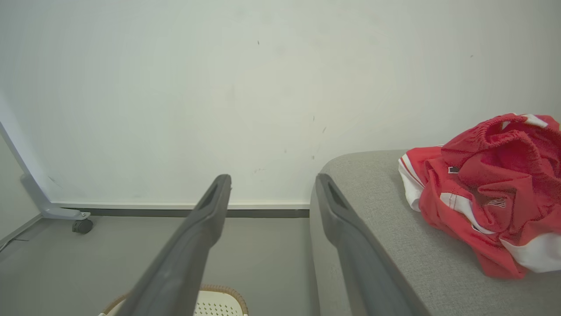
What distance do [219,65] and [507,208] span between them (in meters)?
0.642

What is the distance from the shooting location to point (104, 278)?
0.624m

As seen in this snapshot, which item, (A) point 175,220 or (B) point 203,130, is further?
(A) point 175,220

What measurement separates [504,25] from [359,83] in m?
0.376

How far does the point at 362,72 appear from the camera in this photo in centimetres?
55.9

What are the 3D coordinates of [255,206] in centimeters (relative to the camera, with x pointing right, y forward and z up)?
(-9.3, 78.4, -11.5)

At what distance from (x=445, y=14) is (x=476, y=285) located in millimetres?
607

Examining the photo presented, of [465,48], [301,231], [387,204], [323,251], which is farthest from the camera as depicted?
[301,231]

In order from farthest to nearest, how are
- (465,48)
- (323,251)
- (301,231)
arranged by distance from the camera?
(301,231)
(465,48)
(323,251)

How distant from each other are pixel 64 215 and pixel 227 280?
27.56 inches

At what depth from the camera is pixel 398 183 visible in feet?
1.224

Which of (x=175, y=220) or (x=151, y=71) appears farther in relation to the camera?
(x=175, y=220)

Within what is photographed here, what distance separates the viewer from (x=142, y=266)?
0.641m

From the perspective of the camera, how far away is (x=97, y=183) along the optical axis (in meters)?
0.791

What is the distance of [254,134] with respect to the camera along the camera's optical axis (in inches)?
26.10

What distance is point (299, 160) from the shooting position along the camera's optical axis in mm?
695

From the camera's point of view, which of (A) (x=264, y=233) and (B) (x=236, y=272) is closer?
(B) (x=236, y=272)

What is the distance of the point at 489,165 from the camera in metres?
0.220

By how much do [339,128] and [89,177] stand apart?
936mm

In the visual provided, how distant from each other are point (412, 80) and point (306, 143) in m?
0.335

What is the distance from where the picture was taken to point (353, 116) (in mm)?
616

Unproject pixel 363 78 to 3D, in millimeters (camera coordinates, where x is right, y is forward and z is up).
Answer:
(226, 565, 264)

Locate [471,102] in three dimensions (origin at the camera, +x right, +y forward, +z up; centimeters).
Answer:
(54.0, 57.1, 20.7)
